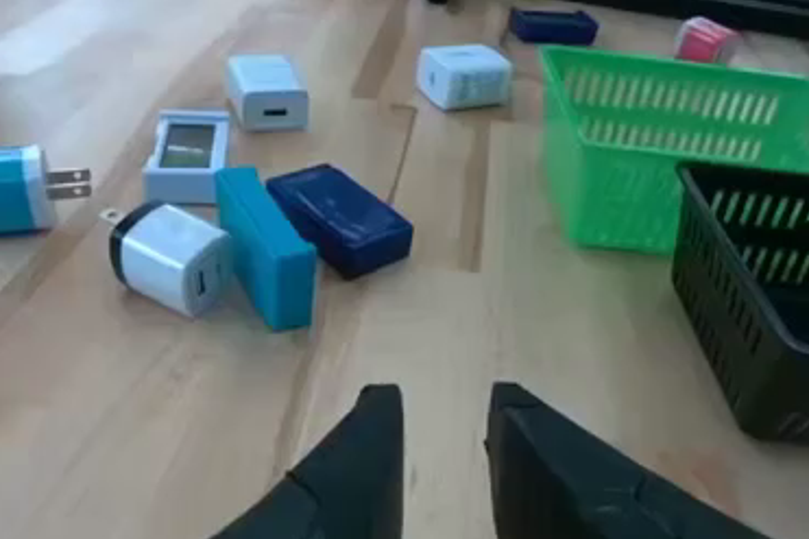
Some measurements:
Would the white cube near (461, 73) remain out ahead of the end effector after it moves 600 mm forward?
No

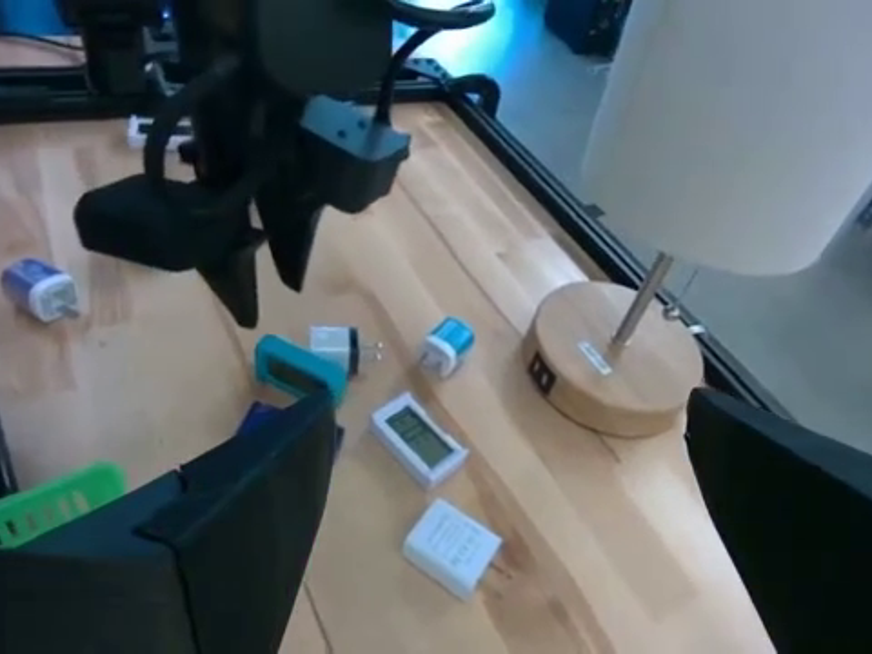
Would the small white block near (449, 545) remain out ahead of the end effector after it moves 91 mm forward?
Yes

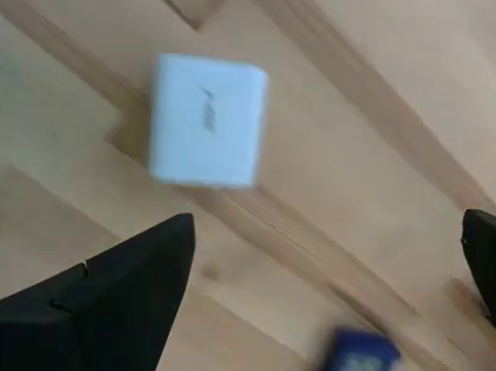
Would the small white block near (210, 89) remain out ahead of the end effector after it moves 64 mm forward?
No

